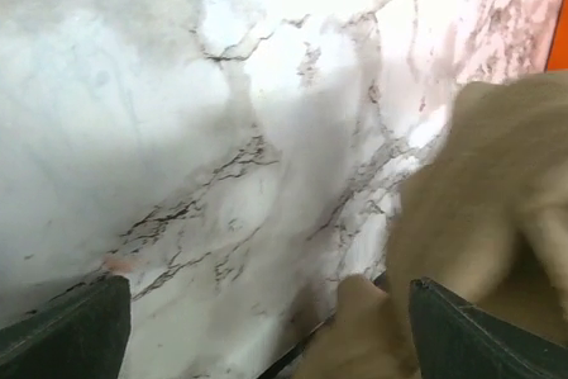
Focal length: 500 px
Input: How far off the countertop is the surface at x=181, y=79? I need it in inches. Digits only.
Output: 0.0
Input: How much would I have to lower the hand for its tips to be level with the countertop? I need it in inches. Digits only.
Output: 1.5
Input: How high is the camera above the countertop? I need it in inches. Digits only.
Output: 4.5
